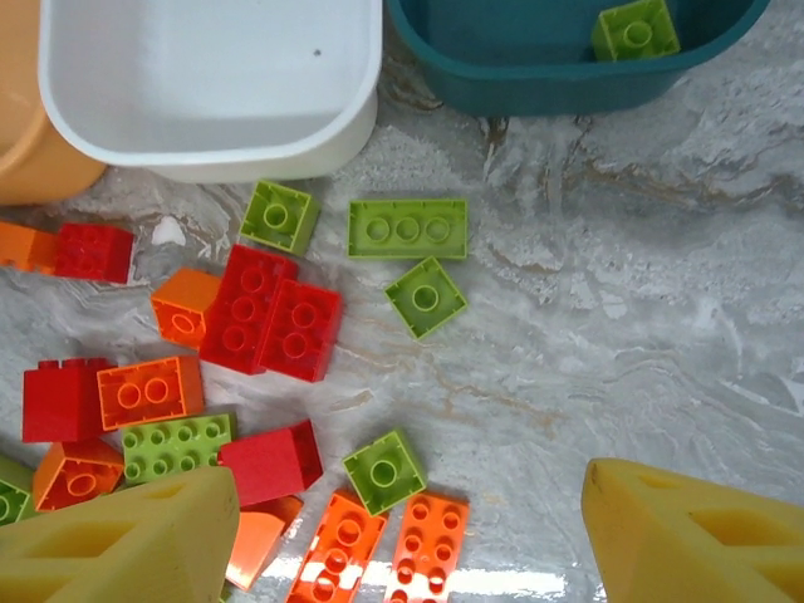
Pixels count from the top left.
**To bring the dark teal tray near (495, 57) to the green square brick near (280, 219), is the motion to the right or to the left in the image?
(A) right (B) left**
(B) left

**In the camera view, which horizontal direction from the gripper is the lime green lego near (635, 30) in?
(A) left (B) right**
(B) right

**From the camera's viewpoint, is the gripper to the left of the small lime brick near (425, 295)?
(A) Yes (B) No**
(A) Yes

**If the camera-carrying gripper advances 30 cm, do the fingertips travel past the point even with the green square brick near (280, 219)?
(A) No (B) Yes**
(B) Yes

**Quick one: in the image, is the lime green lego near (635, 30) down or up from the green square brick near (280, 219)?
(A) up (B) down**
(A) up

